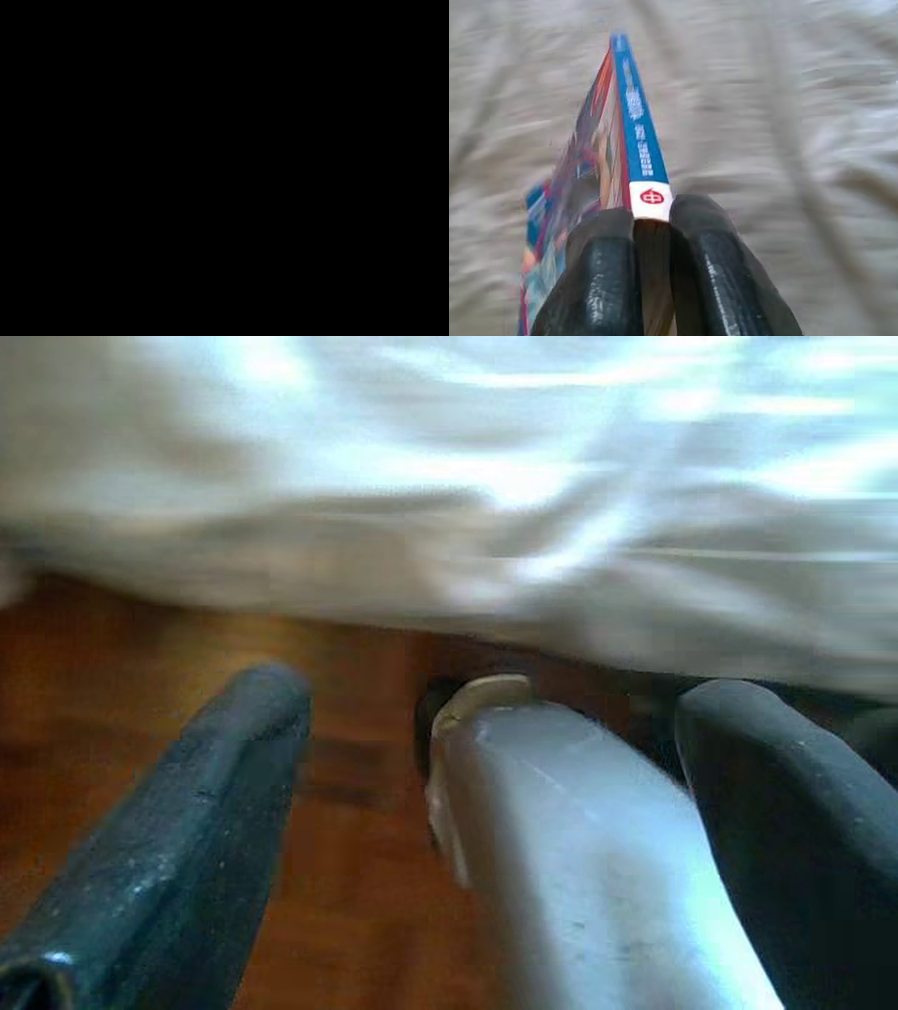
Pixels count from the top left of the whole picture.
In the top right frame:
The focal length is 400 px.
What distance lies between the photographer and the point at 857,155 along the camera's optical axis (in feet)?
1.16

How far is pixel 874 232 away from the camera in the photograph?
1.050 feet

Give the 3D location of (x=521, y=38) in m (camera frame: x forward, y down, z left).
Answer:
(0.467, -0.157, 0.184)

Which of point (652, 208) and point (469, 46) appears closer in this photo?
point (652, 208)

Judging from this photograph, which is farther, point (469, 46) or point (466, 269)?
point (469, 46)

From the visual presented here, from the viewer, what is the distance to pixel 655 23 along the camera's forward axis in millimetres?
467

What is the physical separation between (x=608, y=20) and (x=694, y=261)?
46.0 cm

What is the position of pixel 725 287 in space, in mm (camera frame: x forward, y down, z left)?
(61, 19, -8)

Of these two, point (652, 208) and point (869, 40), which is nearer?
point (652, 208)

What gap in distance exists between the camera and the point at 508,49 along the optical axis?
18.01 inches

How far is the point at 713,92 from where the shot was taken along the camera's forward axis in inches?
16.05

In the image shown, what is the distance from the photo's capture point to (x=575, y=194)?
0.648 feet

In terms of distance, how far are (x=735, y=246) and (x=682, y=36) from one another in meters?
0.42

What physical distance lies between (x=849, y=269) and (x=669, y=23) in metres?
0.33

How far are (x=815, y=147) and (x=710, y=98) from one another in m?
0.11

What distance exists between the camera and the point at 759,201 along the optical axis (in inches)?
13.35

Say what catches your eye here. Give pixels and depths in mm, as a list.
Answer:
- thin book (626, 147): 119 mm

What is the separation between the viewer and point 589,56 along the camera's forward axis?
0.45 meters
